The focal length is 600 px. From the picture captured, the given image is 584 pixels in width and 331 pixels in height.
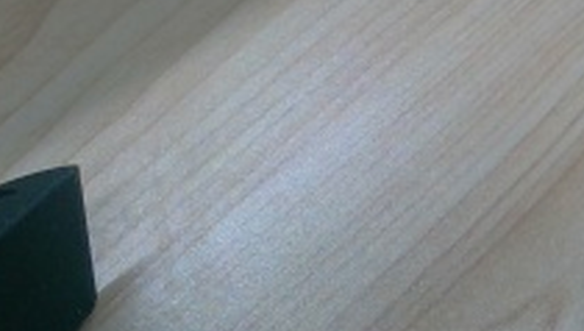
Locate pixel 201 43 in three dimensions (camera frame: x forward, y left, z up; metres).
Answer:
(0.184, 0.027, 0.037)

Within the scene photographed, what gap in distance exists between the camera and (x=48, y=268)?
0.09 m

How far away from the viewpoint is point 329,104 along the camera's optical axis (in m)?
0.17

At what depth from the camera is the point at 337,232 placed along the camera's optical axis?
143 mm

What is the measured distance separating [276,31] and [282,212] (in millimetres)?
65

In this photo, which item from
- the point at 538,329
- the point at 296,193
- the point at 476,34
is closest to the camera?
the point at 538,329

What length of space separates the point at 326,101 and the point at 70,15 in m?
0.09

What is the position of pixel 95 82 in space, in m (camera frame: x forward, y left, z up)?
(0.176, 0.056, 0.024)

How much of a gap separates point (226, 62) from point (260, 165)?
4.0 centimetres

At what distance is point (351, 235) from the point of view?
0.466 feet

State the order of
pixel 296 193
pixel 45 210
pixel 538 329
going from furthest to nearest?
pixel 296 193
pixel 538 329
pixel 45 210

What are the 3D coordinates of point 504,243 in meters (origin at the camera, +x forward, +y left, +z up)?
(0.139, -0.050, -0.018)

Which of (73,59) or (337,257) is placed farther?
(73,59)

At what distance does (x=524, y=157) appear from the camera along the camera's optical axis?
0.15m

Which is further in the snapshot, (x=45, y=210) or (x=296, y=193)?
(x=296, y=193)

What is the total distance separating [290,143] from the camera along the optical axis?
0.16 m

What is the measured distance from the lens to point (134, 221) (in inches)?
5.81

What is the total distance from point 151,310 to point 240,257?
0.02m

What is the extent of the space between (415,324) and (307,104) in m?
0.07

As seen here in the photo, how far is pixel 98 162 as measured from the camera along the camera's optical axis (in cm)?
15.8

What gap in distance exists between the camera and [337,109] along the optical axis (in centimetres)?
16.5

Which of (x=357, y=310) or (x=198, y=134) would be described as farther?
(x=198, y=134)
